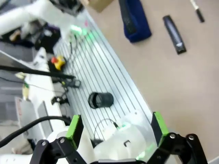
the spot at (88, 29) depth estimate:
768 mm
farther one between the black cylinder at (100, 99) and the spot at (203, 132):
the black cylinder at (100, 99)
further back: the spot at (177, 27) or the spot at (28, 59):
the spot at (28, 59)
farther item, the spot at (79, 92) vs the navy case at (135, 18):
the spot at (79, 92)
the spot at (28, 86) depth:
1069 mm
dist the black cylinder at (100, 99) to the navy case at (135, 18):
370 mm
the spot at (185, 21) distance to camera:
314 mm
